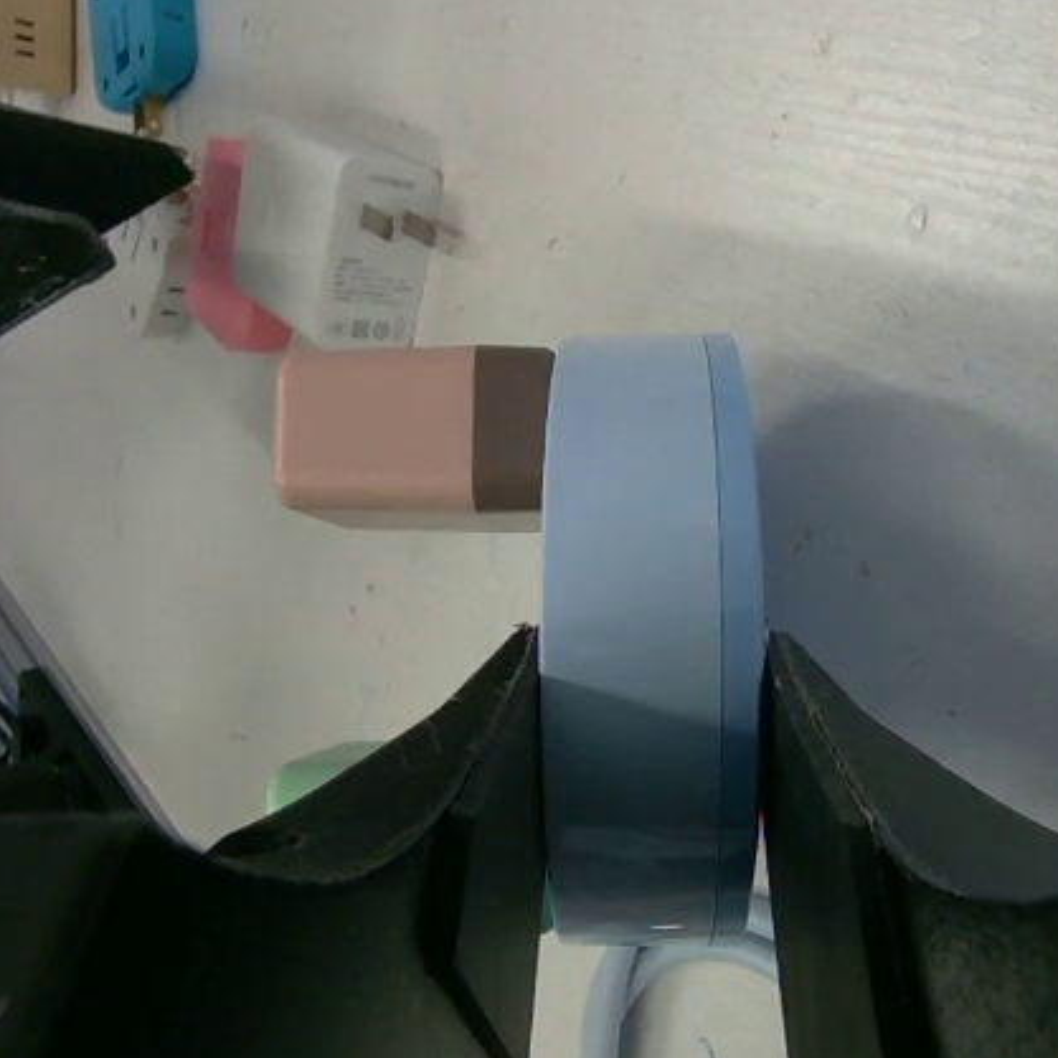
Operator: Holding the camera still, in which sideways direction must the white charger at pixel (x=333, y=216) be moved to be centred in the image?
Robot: right
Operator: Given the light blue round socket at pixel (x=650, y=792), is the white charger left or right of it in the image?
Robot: left
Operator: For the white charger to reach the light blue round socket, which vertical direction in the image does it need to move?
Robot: down
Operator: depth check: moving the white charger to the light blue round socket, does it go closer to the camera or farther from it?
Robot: closer
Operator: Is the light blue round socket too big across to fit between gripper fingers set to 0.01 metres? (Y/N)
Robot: Y
